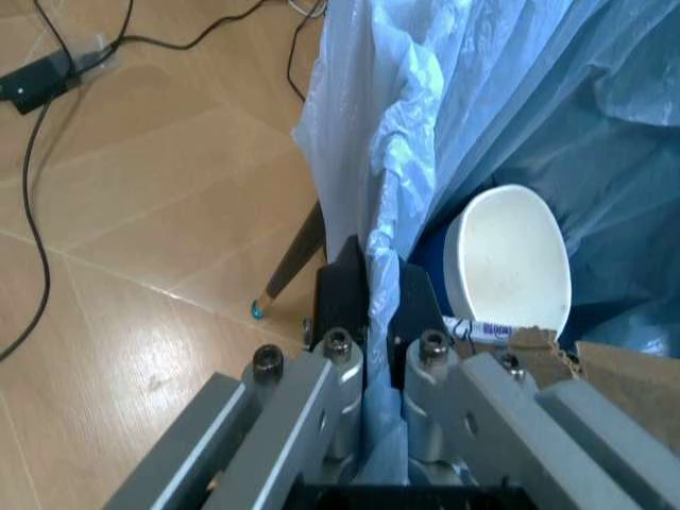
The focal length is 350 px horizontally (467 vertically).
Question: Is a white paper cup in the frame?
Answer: yes

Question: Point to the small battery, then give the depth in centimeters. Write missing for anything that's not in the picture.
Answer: missing

